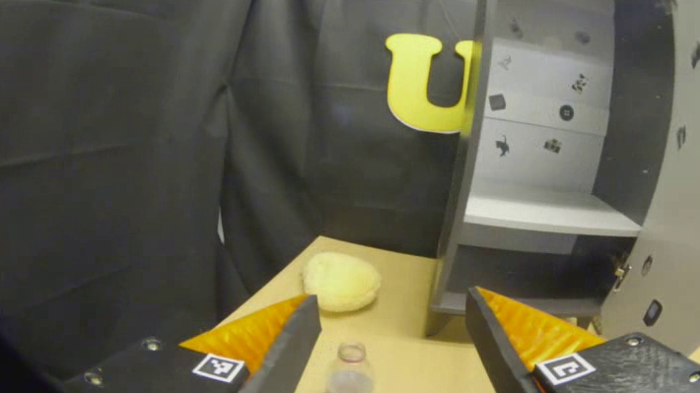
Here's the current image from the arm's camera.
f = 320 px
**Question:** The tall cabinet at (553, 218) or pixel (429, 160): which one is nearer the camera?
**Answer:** the tall cabinet at (553, 218)

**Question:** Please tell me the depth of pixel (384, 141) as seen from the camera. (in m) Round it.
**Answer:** 0.89 metres

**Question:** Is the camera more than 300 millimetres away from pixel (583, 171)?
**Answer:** yes

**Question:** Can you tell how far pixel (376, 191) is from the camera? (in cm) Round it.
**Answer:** 95 centimetres

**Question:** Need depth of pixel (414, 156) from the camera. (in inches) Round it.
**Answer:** 35 inches

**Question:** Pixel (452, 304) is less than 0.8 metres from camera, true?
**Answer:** yes

